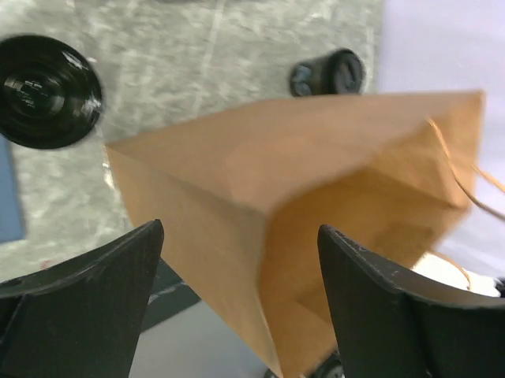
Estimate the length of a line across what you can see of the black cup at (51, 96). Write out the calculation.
Actual size ≈ 8.7 cm
Edge pixels: (51, 38), (51, 148)
Apparent size = 148 − 38 = 110 px
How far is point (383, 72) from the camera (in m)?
0.704
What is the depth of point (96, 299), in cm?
8.7
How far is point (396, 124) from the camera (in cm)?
22.8
